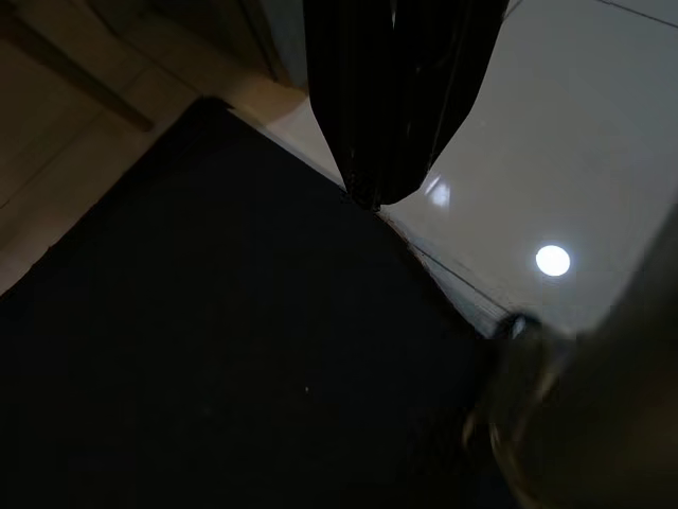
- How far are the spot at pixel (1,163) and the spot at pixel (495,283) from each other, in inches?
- 40.5 in.
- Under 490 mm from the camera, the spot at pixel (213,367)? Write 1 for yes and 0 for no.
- 0
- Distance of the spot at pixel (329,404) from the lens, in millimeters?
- 580 mm.
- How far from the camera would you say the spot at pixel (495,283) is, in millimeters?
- 591 mm.
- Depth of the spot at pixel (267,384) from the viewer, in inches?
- 23.8 in.
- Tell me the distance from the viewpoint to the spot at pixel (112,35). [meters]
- 0.965 m.
